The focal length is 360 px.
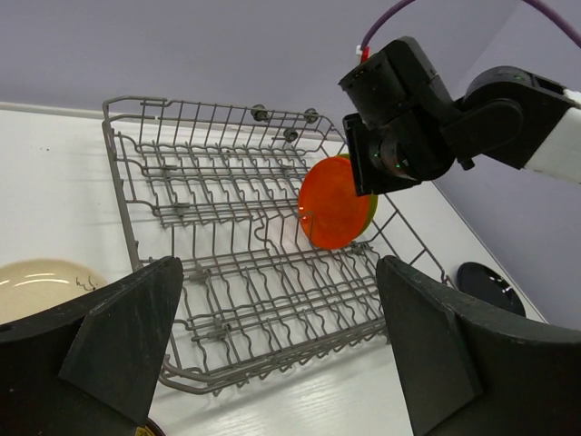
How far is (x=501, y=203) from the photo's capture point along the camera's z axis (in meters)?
0.83

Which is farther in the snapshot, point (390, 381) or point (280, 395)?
point (390, 381)

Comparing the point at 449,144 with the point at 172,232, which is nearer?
the point at 449,144

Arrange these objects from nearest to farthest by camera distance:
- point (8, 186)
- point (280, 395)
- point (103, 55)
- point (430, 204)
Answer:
point (280, 395), point (8, 186), point (103, 55), point (430, 204)

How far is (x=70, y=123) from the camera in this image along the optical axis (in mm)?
578

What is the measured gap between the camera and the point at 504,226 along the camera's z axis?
0.83 m

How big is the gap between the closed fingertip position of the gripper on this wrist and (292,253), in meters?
0.42

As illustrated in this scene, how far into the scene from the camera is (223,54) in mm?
633

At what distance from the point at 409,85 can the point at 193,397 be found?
37.5 centimetres

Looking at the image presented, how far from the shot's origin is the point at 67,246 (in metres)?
0.44

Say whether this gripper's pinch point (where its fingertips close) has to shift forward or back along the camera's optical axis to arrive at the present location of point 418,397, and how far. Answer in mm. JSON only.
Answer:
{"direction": "back", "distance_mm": 46}

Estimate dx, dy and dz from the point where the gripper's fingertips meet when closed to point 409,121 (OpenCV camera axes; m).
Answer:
(0.105, -0.103, 0.152)

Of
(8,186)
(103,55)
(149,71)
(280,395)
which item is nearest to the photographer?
(280,395)

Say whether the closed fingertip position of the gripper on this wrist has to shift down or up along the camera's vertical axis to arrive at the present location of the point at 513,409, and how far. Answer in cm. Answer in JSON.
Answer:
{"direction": "down", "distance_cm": 1.6}

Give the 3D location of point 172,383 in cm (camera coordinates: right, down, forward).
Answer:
(-11.1, 14.9, 32.7)

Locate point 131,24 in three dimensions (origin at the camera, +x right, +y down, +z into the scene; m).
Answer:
(-0.251, -0.307, 0.544)

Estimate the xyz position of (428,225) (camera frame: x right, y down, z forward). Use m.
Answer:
(0.298, 0.006, 0.778)

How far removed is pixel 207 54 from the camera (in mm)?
621

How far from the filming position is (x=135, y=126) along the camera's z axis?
2.048 ft

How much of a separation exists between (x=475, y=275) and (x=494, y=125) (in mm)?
522

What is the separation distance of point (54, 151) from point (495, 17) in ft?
3.03

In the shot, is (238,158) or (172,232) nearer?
(172,232)

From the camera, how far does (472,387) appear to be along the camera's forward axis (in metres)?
0.07

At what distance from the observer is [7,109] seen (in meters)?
0.55

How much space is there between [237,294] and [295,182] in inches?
11.47

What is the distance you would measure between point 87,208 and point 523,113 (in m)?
0.51

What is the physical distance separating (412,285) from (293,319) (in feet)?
1.31
